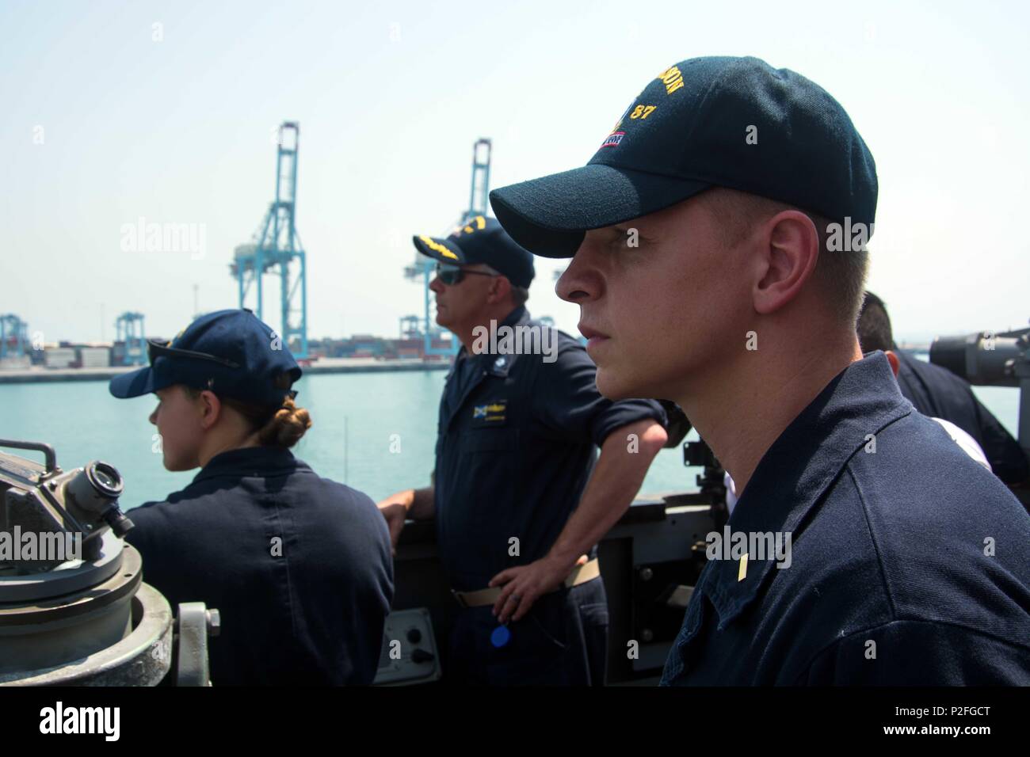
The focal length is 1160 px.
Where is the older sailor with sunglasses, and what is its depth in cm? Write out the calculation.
Pixel: (524, 472)
Opposite edges: (494, 220), (539, 682)
Apparent span = √((539 - 494)² + (682 - 220)²) = 464 px
Real span ≈ 81.5 cm
Distance = focal length · real span / apparent span = 1160 · 81.5 / 464 = 203.8 cm
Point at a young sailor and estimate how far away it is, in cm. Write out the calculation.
Pixel: (258, 514)
Opposite edges: (188, 329), (329, 684)
Apparent span = √((329 - 188)² + (684 - 329)²) = 382 px
Real span ≈ 54.2 cm
Distance = focal length · real span / apparent span = 1160 · 54.2 / 382 = 164.6 cm
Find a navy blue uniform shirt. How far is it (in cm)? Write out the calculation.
Pixel: (518, 453)
Opposite edges: (452, 587), (572, 338)
Apparent span = √((572 - 452)² + (587 - 338)²) = 276 px
Real span ≈ 48.8 cm
Distance = focal length · real span / apparent span = 1160 · 48.8 / 276 = 205.1 cm
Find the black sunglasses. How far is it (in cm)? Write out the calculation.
Pixel: (177, 352)
Opposite edges: (146, 348), (238, 363)
Apparent span = √((238 - 146)² + (363 - 348)²) = 93 px
Real span ≈ 14.4 cm
Distance = focal length · real span / apparent span = 1160 · 14.4 / 93 = 179.6 cm
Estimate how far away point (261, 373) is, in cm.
178.2
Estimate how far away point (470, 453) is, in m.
2.074
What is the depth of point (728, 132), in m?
1.101
